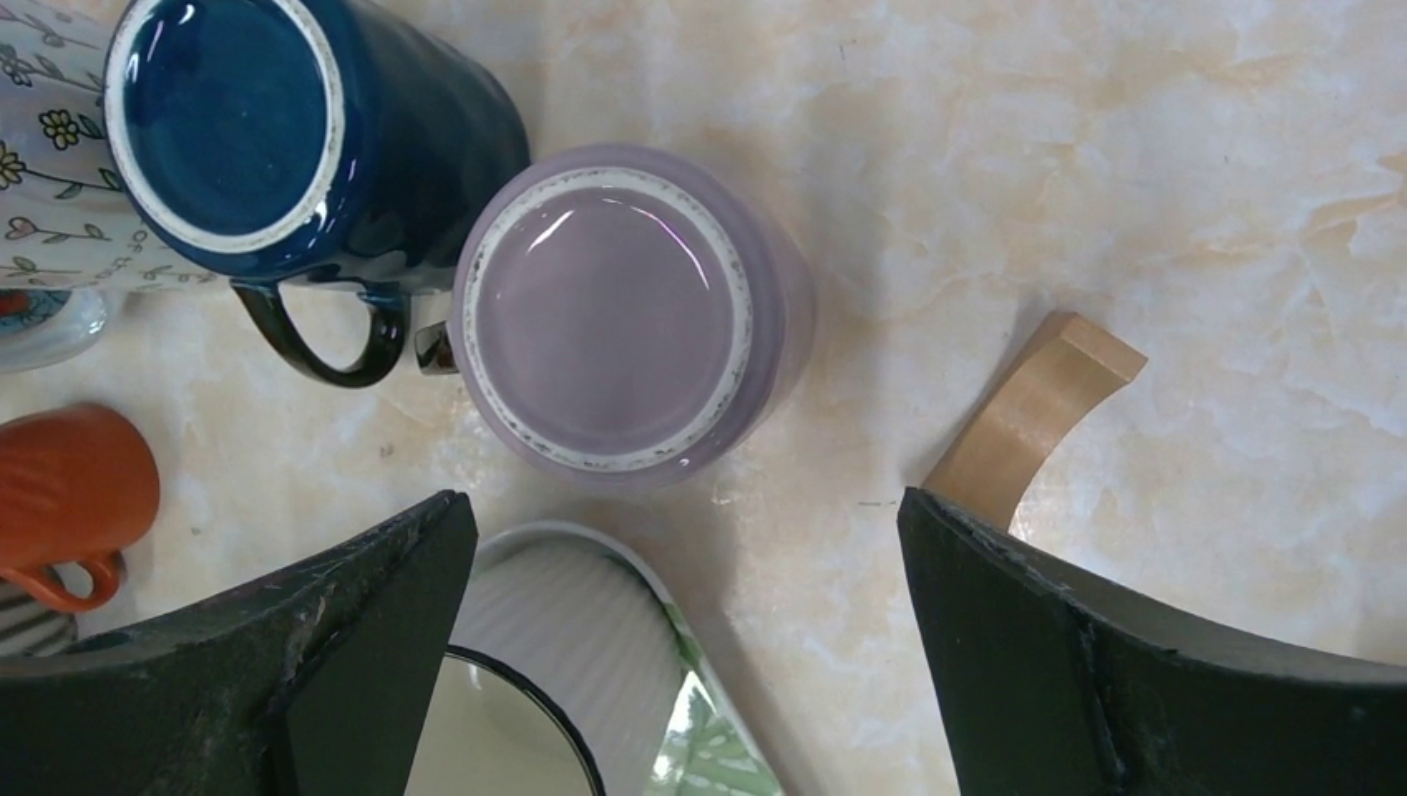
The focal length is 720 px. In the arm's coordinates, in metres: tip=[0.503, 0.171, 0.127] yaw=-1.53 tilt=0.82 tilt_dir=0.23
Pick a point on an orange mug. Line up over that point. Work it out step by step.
Orange mug: pixel (80, 485)
Going straight down, the gripper lands at: (749, 442)
Gap right in the image ≈ -0.258 m
Gap up in the image ≈ -0.020 m
Image right, in the arm's axes = (cos(yaw), sin(yaw)) = (cos(-1.53), sin(-1.53)) = (0.041, -0.999)
Image up, in the arm's axes = (-sin(yaw), cos(yaw)) = (0.999, 0.041)
Move = gap right × image right + gap up × image up = -0.258 × (0.041, -0.999) + (-0.020) × (0.999, 0.041) = (-0.031, 0.257) m
Target = tip + move = (0.503, 0.171) + (-0.031, 0.257) = (0.472, 0.428) m
Length of the move = √((-0.031)² + 0.257²) = 0.259 m
Lined up before the move (within 0.02 m)? 0.259 ≥ 0.02, so no
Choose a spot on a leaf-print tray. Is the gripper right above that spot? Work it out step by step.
Leaf-print tray: pixel (710, 762)
Going straight down, the gripper lands at: (749, 442)
Gap right in the image ≈ -0.014 m
Gap up in the image ≈ -0.120 m
Image right, in the arm's axes = (cos(yaw), sin(yaw)) = (cos(-1.53), sin(-1.53)) = (0.041, -0.999)
Image up, in the arm's axes = (-sin(yaw), cos(yaw)) = (0.999, 0.041)
Move = gap right × image right + gap up × image up = -0.014 × (0.041, -0.999) + (-0.120) × (0.999, 0.041) = (-0.120, 0.009) m
Target = tip + move = (0.503, 0.171) + (-0.120, 0.009) = (0.383, 0.180) m
Length of the move = √((-0.120)² + 0.009²) = 0.120 m
Lined up (within 0.02 m)? 0.120 ≥ 0.02, so no
